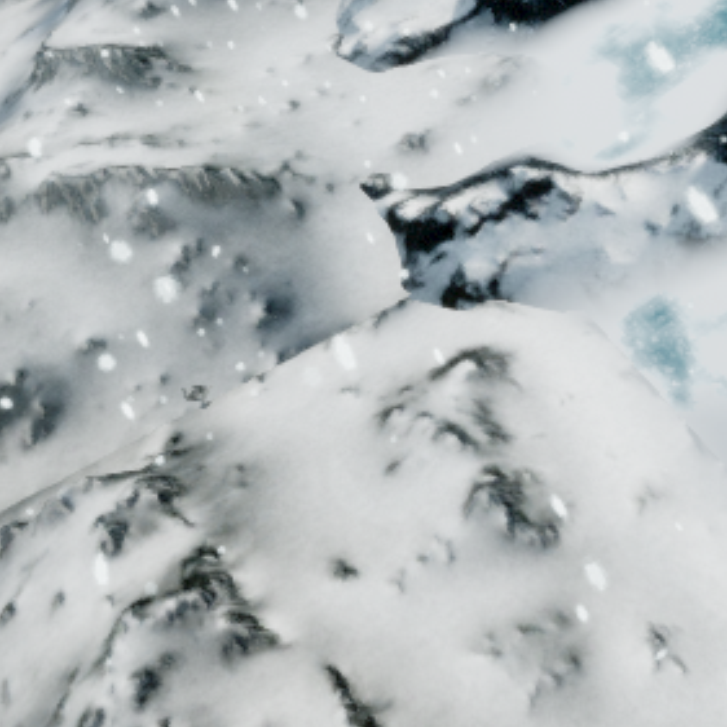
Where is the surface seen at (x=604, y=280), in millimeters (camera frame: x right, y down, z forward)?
(1490, -541, 5113)

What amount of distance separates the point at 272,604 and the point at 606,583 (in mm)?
1537

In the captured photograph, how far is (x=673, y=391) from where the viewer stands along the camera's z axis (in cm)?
478

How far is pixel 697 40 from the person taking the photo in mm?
6059

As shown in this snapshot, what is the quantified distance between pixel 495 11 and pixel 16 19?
21.3 ft

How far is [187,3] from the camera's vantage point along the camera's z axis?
8.20 m

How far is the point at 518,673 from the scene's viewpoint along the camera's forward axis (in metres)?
3.74

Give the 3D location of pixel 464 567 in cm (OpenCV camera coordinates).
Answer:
(47, 90, 408)

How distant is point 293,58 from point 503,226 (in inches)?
127

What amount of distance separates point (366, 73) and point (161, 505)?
4.33 meters

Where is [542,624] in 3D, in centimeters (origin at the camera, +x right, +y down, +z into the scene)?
(78, 109, 389)

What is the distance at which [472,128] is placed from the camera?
20.6 ft

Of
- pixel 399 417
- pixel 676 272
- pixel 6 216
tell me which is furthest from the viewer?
pixel 6 216

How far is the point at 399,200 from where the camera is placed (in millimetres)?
5962

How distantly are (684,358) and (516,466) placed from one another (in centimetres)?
132

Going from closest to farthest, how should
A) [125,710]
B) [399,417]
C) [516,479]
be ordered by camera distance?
[125,710], [516,479], [399,417]

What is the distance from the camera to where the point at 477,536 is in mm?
4133

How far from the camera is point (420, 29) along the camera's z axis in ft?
22.9

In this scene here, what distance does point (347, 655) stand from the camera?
12.8ft

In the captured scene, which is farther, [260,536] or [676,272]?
[676,272]

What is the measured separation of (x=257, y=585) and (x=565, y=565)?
1.45m

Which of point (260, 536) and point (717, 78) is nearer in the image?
point (260, 536)

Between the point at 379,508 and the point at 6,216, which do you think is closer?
the point at 379,508
